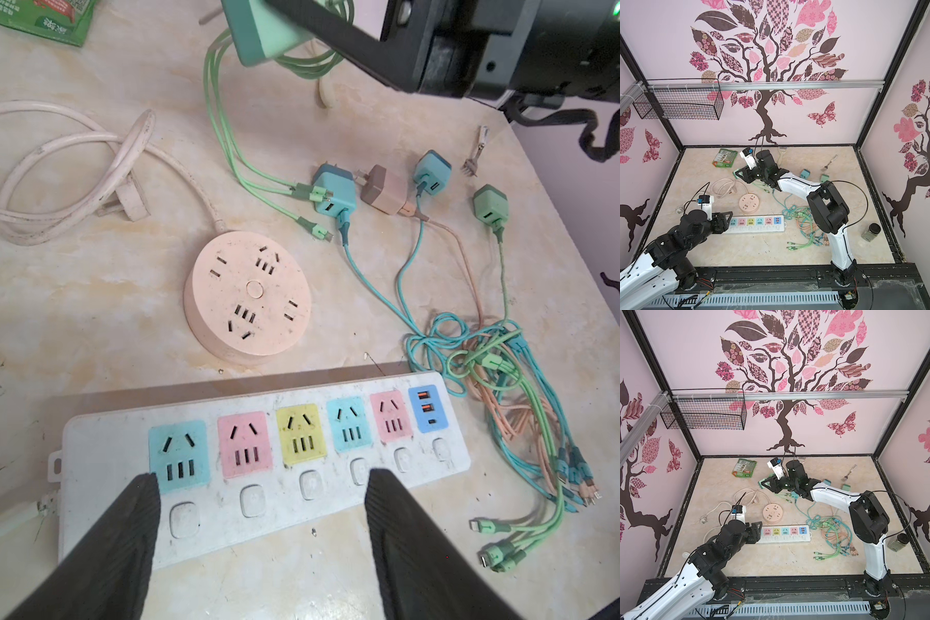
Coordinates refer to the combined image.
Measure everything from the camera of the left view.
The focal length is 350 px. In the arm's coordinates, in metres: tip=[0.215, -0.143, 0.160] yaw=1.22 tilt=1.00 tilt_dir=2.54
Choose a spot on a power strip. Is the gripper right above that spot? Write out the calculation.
Power strip: at (103, 445)
Spot straight below the gripper: (177, 493)
Offset right in the image ~ -0.043 m
Offset up in the image ~ 0.022 m
Image right, in the arm's axes = (cos(yaw), sin(yaw)) = (cos(1.22), sin(1.22)) = (0.344, 0.939)
Image up, in the arm's axes = (-sin(yaw), cos(yaw)) = (-0.939, 0.344)
Move = offset right * image right + offset up * image up = -0.043 * (0.344, 0.939) + 0.022 * (-0.939, 0.344) = (-0.035, -0.033) m
New position = tip + move = (0.215, -0.143) + (-0.035, -0.033) = (0.180, -0.176) m
Length of the move = sqrt((-0.035)**2 + (-0.033)**2) = 0.048 m
Lined up (within 0.02 m)? 0.048 >= 0.02, so no
